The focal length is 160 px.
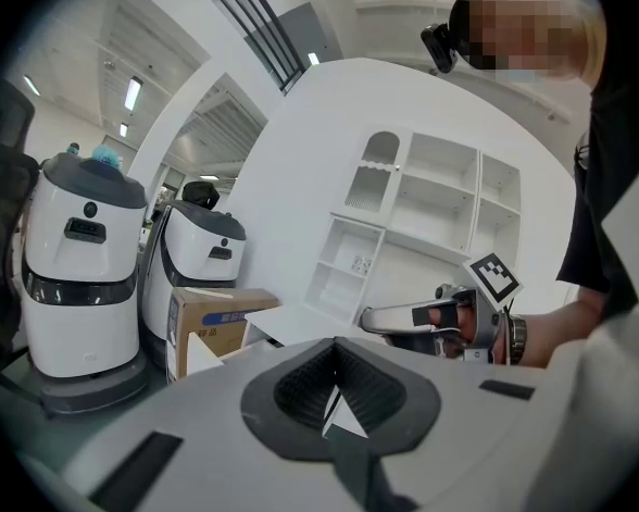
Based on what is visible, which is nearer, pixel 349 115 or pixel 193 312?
pixel 193 312

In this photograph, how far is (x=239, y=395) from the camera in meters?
0.052

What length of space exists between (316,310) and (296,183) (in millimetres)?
1007

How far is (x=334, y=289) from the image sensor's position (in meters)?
1.024

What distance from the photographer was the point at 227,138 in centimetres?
264.4

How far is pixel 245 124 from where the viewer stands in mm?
2108

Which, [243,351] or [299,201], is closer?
[243,351]

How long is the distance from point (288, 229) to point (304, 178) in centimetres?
43.9

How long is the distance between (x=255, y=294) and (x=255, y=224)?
2.196 ft

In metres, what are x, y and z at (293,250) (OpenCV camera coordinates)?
(-0.186, -0.039, 1.184)

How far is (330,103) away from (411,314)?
1.975 m

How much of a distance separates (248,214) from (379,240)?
122.7 centimetres

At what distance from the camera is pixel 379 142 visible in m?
0.797

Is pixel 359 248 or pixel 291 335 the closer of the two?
pixel 291 335

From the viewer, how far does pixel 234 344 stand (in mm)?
817

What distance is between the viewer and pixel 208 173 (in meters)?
4.508

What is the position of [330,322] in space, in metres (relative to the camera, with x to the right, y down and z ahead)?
(0.051, 0.312, 0.738)

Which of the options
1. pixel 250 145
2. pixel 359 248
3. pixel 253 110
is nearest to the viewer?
pixel 359 248

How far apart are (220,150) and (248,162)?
8.915 ft

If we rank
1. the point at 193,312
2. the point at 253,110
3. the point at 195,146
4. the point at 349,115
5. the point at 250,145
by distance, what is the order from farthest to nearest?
the point at 195,146 > the point at 250,145 > the point at 253,110 > the point at 349,115 > the point at 193,312

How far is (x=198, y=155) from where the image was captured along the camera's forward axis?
12.303ft

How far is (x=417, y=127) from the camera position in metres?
0.926

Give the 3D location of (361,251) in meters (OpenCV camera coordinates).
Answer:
(0.260, -0.027, 0.996)
